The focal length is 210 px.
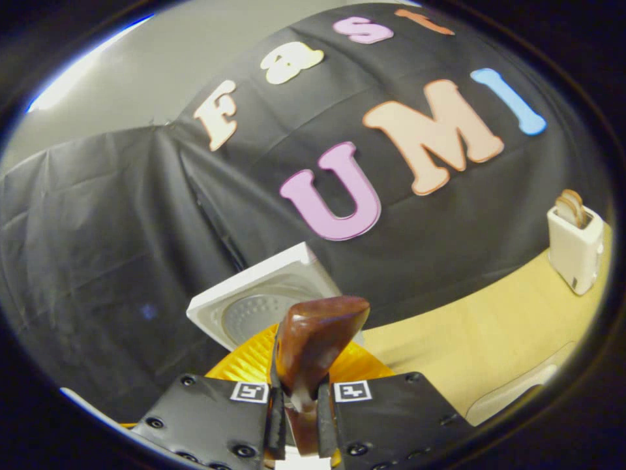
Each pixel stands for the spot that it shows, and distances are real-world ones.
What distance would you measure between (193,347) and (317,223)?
67.6 centimetres

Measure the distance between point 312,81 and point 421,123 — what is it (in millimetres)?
382

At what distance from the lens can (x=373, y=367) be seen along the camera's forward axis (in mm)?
83

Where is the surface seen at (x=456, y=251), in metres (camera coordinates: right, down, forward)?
(0.462, 0.056, 0.552)

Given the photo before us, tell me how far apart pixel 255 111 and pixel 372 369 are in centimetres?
83.8

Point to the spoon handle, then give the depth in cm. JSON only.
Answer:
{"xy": [313, 346], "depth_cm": 5.8}

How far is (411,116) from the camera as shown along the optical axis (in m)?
0.469

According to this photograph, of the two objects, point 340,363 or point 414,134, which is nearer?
point 340,363

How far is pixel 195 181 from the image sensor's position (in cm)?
72.3

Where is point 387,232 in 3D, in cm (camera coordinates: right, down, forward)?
(23.3, -1.1, 62.2)

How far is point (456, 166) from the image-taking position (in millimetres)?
471

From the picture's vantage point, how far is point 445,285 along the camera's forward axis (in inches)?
23.50

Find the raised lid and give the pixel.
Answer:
(261, 307)

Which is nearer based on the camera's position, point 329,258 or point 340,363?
point 340,363

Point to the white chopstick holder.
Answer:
(575, 251)

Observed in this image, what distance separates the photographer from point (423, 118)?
1.501 ft

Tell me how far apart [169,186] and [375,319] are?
1.017 meters

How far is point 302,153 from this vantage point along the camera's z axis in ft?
2.063

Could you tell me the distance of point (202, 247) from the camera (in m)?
0.678

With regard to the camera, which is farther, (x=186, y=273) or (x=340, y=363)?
(x=186, y=273)
